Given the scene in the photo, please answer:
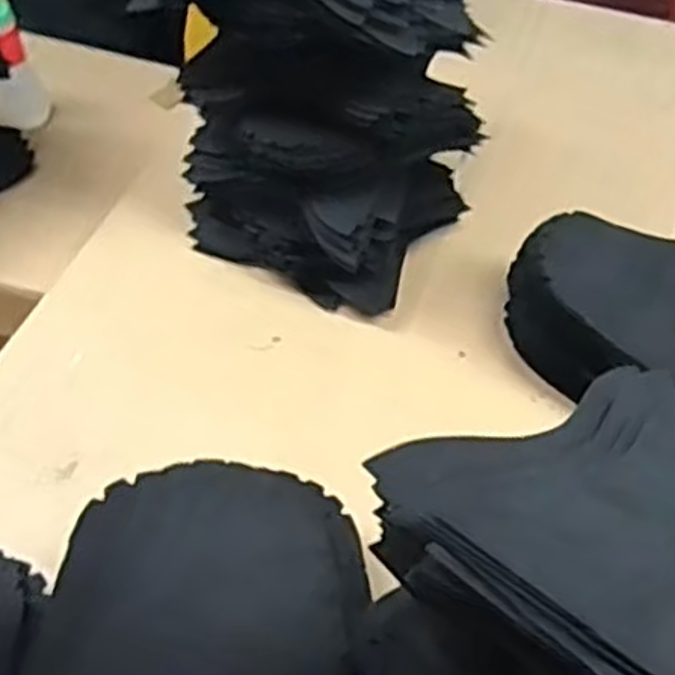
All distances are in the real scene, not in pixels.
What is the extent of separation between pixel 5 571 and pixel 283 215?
48.2 cm

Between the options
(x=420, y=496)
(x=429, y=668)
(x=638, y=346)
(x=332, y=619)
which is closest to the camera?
(x=420, y=496)

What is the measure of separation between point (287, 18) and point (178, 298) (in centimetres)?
34.1

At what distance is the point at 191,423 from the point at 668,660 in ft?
2.191

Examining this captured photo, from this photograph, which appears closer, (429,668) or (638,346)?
(429,668)

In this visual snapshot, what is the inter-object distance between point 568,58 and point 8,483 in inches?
41.77

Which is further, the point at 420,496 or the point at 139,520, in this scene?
the point at 139,520

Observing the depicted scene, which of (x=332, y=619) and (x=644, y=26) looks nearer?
(x=332, y=619)

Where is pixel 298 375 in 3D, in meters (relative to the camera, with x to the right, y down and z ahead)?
(-0.042, 0.047, 1.061)

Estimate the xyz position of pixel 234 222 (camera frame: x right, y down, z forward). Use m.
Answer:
(-0.117, -0.133, 1.120)

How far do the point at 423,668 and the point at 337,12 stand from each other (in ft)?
2.011

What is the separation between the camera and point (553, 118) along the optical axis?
136.9 centimetres

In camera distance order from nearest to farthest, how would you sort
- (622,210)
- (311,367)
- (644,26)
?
(311,367)
(622,210)
(644,26)

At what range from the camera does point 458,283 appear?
114.4cm

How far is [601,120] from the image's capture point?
1373 mm

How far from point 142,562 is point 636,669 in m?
0.446

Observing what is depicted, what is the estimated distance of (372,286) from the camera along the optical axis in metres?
1.070

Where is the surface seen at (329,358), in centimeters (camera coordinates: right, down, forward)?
(-0.5, 2.8, 107.7)

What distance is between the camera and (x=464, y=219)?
120.0 cm

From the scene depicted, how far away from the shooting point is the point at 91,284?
1.116 m

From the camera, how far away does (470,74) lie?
1.393 m

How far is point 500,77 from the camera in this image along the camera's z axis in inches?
55.69

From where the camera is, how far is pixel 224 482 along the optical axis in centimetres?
79.8
